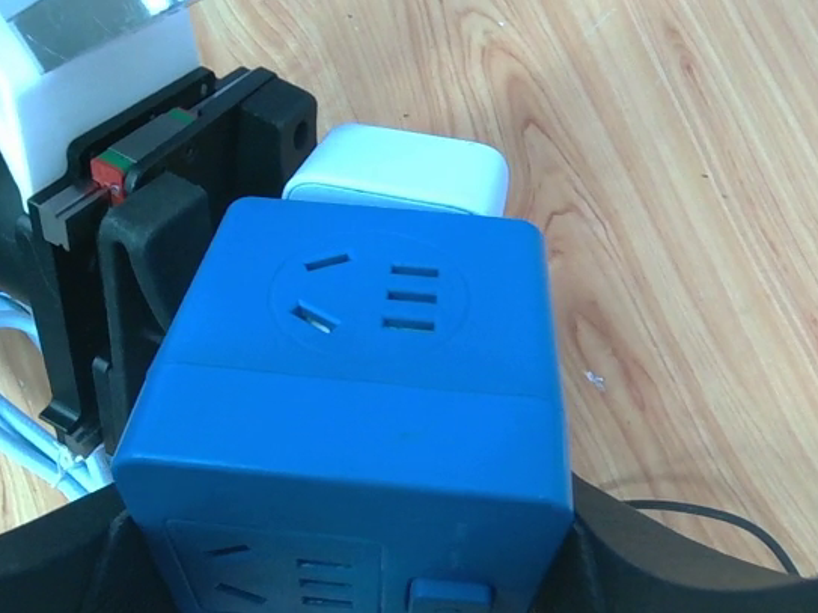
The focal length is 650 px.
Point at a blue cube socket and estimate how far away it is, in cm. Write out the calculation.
Pixel: (344, 481)
Edges: (134, 411), (565, 450)
Span in the image = sqrt((565 - 134)^2 + (450 - 411)^2) = 433 px
Real span ≈ 5.7 cm
Distance = focal length * real span / span in the image = 650 * 5.7 / 433 = 8.6 cm
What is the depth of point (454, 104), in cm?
27.8
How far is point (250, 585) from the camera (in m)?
0.10
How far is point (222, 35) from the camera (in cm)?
29.1
